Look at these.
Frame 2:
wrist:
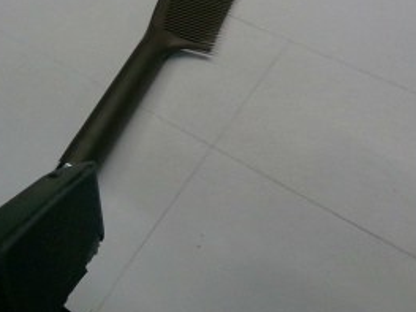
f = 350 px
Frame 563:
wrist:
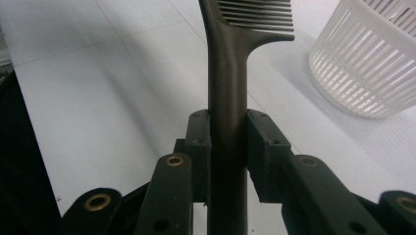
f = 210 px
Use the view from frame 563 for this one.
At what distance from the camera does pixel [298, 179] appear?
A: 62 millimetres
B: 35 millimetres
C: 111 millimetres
A

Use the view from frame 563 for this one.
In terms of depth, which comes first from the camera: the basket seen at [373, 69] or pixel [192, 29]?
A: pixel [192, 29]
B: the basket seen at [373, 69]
B

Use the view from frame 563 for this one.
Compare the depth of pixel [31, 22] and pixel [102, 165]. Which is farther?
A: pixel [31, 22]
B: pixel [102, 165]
A

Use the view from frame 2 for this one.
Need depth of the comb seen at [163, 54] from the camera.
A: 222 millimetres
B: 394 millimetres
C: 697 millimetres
A

